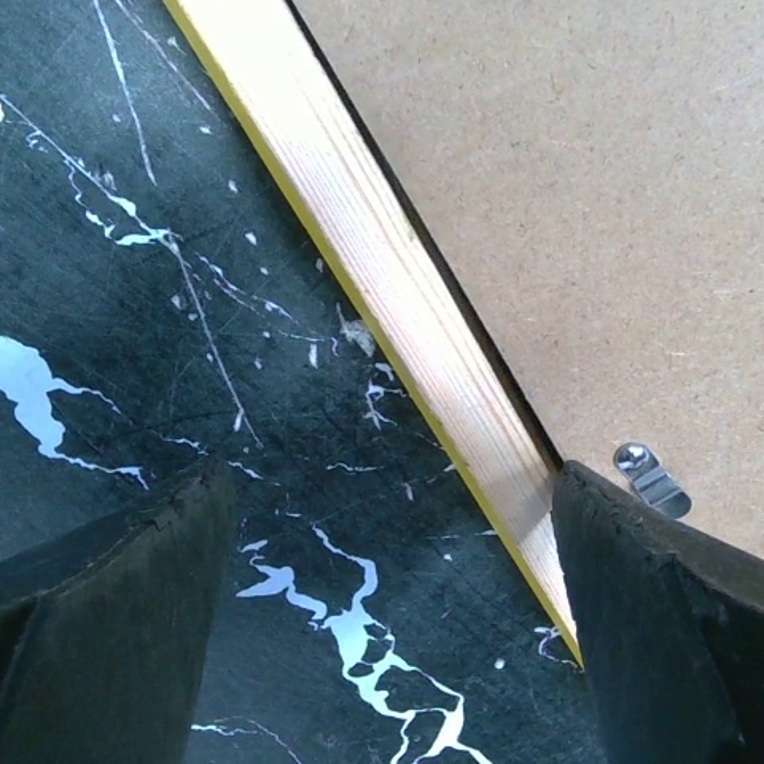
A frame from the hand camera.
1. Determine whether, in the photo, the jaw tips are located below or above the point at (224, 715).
above
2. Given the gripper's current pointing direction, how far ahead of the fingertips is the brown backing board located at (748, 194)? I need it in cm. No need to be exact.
5
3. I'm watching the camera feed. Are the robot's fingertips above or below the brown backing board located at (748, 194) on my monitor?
below
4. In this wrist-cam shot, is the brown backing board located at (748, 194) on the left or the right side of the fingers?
right
